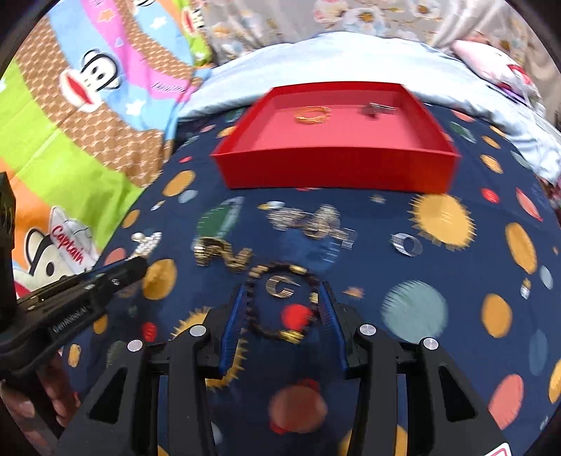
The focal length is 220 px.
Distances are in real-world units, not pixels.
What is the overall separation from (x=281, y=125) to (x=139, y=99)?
17.31 inches

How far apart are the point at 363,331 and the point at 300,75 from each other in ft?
1.704

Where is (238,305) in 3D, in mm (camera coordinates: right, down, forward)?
(-21, 33, 99)

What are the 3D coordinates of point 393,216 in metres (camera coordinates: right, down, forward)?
(0.100, -0.018, 0.177)

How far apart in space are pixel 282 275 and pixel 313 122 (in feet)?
0.830

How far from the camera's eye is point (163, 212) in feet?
0.858

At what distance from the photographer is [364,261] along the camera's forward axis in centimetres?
16.1

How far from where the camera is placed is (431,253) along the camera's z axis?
0.485 feet

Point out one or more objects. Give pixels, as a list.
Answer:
- dark bead bracelet [282, 302]

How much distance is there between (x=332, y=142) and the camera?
26.1cm

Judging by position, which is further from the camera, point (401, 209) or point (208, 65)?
point (208, 65)

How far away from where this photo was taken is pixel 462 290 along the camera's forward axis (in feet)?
0.402

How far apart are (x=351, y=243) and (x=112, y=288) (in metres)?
0.185

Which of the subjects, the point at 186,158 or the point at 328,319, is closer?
the point at 328,319

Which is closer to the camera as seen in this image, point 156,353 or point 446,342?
point 156,353

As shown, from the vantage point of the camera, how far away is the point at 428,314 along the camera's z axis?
12.3 cm

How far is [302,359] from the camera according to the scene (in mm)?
130

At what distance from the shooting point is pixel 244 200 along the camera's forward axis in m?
0.230
